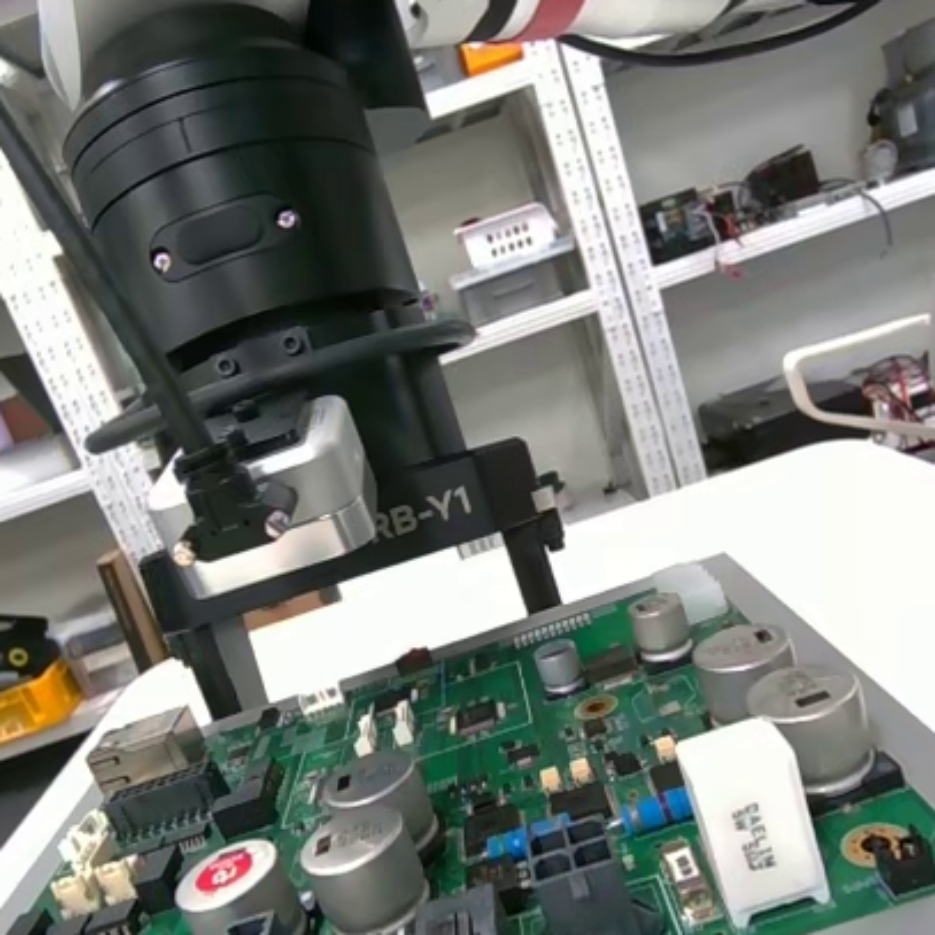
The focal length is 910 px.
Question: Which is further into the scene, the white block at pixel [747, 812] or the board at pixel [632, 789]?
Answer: the board

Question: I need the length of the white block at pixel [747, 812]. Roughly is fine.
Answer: 1 in

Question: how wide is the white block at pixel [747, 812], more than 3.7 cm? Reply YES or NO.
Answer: NO

